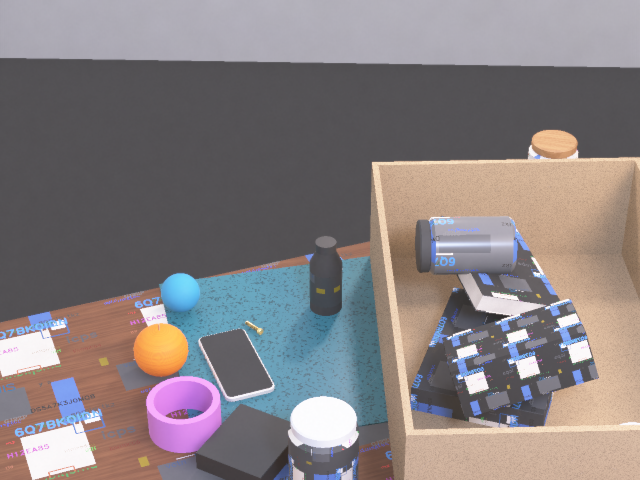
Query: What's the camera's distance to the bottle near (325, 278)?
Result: 1.88 m
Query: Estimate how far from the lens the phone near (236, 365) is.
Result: 1.81 m
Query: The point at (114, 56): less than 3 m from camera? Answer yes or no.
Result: No
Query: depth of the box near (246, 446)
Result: 1.65 m
